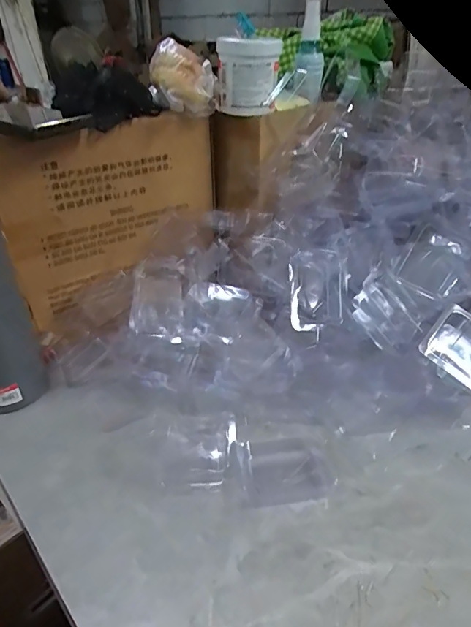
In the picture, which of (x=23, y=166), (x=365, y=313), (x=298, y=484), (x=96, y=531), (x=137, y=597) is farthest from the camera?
(x=365, y=313)

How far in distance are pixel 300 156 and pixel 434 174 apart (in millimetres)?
166

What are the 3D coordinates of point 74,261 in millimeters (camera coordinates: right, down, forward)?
(-206, -67, 521)

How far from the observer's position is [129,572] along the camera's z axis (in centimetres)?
32.7

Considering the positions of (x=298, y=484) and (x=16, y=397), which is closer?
(x=298, y=484)

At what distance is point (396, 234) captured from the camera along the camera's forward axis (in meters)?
0.514

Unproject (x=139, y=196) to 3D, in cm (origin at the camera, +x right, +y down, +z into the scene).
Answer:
(-12.5, -15.3, 53.3)

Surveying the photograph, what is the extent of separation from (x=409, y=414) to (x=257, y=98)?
0.414 m

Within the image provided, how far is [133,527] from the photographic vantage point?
0.355 m

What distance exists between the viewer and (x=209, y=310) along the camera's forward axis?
50.0 cm

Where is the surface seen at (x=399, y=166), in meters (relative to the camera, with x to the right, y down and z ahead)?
(0.195, -0.175, 0.486)

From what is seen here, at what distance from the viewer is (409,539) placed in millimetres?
351

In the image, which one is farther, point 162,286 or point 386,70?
point 386,70

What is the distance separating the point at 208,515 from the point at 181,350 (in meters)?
0.190

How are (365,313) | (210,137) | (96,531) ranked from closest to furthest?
(96,531), (365,313), (210,137)

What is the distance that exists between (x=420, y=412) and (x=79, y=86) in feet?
1.743

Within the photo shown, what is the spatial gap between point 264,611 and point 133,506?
13.8 centimetres

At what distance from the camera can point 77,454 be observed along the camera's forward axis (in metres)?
0.419

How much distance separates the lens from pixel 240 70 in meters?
0.489

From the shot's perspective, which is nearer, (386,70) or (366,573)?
(366,573)

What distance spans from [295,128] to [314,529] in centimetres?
48.0

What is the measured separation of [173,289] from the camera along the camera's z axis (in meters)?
0.494

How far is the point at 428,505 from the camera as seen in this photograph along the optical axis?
0.377 m
